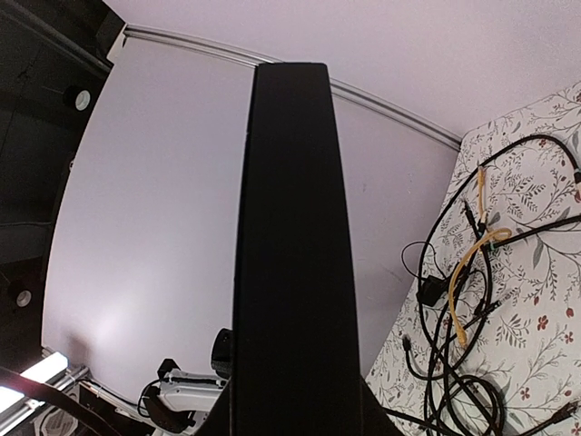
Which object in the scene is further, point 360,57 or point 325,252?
point 360,57

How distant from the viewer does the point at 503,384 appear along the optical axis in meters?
0.263

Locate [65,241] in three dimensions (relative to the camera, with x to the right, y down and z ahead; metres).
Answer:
(-0.641, 0.071, 0.715)

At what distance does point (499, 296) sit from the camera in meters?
0.343

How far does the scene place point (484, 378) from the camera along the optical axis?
0.300 m

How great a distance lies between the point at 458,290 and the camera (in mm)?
430

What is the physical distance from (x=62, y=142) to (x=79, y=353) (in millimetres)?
2361

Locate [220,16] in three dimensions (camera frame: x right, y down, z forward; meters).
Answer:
(-0.150, -0.418, 0.545)

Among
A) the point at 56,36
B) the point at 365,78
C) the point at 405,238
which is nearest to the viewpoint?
the point at 365,78

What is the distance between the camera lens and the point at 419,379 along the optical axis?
1.425 feet

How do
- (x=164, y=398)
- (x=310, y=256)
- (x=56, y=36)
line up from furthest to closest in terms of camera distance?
(x=56, y=36), (x=164, y=398), (x=310, y=256)

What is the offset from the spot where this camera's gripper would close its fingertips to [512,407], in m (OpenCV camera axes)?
(0.238, 0.155, 0.138)

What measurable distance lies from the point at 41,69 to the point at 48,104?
0.321 meters

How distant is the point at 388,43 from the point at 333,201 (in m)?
0.495

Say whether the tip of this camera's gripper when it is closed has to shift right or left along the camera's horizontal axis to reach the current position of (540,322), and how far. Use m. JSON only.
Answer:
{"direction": "right", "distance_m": 0.274}

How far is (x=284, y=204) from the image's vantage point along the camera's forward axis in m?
0.074

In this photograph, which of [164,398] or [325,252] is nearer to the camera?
[325,252]

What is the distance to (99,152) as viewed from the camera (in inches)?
27.71

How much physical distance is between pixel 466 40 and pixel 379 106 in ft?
1.106

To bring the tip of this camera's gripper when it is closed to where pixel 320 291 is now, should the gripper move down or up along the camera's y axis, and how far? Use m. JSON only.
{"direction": "up", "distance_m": 0.037}

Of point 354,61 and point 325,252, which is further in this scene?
point 354,61

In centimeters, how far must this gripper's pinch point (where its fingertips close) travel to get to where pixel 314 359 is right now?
4.3

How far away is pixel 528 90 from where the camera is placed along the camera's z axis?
36.2 centimetres

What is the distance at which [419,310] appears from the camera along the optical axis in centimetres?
50.7

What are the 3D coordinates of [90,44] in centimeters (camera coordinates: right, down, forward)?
(-169.5, -144.7, 194.0)

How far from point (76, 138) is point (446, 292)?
10.268ft

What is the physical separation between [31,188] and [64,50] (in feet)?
4.030
